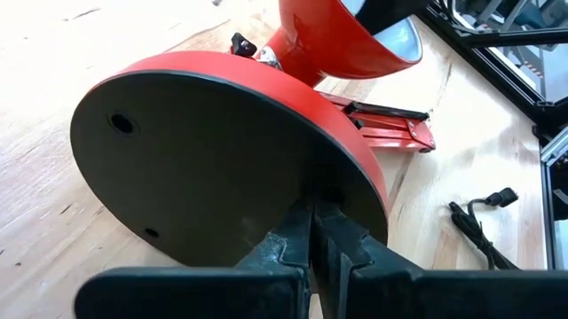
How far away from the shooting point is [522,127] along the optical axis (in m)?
0.525

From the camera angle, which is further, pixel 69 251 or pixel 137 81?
pixel 69 251

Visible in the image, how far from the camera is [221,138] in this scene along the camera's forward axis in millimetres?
104

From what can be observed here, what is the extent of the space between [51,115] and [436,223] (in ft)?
1.180

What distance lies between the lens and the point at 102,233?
0.588ft

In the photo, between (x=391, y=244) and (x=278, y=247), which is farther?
(x=391, y=244)

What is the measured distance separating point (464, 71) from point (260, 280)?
0.624m

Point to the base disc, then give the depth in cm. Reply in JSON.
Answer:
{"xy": [356, 191], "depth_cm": 10.3}

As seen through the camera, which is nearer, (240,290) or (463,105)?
(240,290)

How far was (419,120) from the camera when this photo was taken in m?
0.346

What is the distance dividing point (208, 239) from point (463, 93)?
50.4 centimetres

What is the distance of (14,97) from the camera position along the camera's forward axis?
19.2 cm

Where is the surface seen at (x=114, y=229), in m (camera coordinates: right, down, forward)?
(-0.110, 0.043, 0.183)

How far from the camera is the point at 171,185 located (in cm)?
12.8

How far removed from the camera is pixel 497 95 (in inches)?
21.39

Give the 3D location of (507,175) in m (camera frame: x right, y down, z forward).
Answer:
(0.328, 0.020, 0.422)

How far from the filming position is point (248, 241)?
140mm

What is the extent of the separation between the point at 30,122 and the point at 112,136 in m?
0.126
